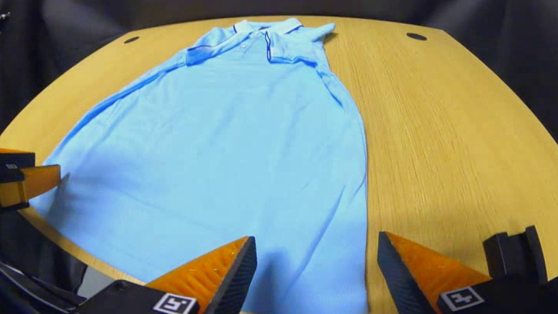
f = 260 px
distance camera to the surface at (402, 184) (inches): 7.8
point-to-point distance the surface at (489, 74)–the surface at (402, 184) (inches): 16.2
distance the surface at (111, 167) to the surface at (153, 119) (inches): 3.7
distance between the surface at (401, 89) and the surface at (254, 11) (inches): 21.5
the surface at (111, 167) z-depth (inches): 9.2
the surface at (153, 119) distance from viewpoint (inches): 11.5
